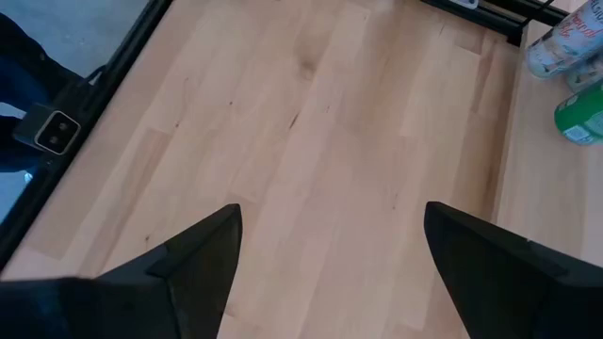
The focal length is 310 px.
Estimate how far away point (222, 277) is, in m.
0.089
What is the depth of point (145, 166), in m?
0.379
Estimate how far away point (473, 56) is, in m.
0.494
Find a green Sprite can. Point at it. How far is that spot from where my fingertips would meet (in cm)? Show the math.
Where the fingertips would meet: pixel (330, 221), depth ≈ 10.9 cm
Green Sprite can: pixel (578, 112), depth ≈ 38.5 cm
Ahead = object depth - fingertip depth = 38.5 - 10.9 = 27.6 cm
Right of the fingertips ≈ 34.3 cm
Down from the fingertips ≈ -9.0 cm
Total distance = √(ahead² + right² + down²) = √(27.6² + 34.3² + (-9.0)²) = 44.9 cm
